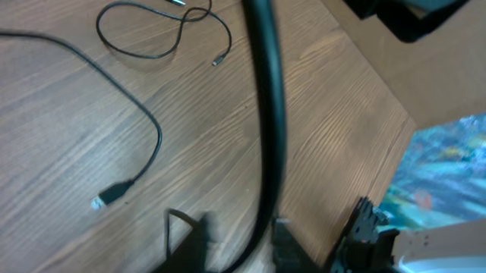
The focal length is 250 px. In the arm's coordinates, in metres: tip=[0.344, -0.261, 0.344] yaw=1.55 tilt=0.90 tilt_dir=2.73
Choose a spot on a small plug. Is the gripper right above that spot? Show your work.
Small plug: pixel (114, 192)
Spot straight below the gripper: (146, 224)
Error right in the picture ≈ -0.055 m
Error up in the picture ≈ 0.047 m
Picture right, in the arm's axes = (cos(yaw), sin(yaw)) = (cos(1.55), sin(1.55)) = (0.021, 1.000)
Picture up, in the arm's axes = (-sin(yaw), cos(yaw)) = (-1.000, 0.021)
Move = error right × picture right + error up × picture up = -0.055 × (0.021, 1.000) + 0.047 × (-1.000, 0.021) = (-0.048, -0.054) m
New position = tip + move = (0.344, -0.261) + (-0.048, -0.054) = (0.296, -0.315) m
Distance to move = √((-0.048)² + (-0.054)²) = 0.072 m
Lined up (within 0.02 m)? 0.072 ≥ 0.02, so no
